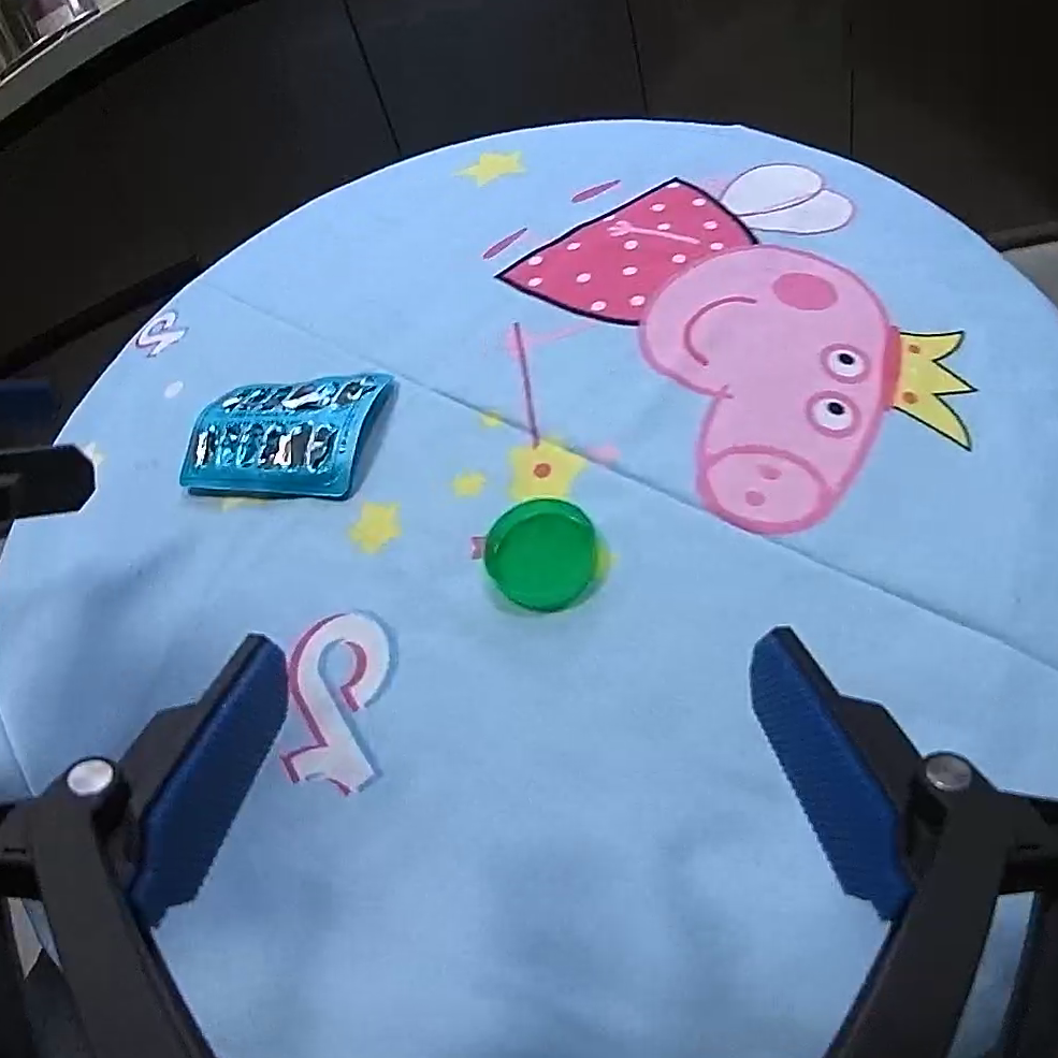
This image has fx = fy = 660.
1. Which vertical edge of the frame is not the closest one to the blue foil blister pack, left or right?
right
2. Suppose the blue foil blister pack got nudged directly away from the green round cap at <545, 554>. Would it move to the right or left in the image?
left
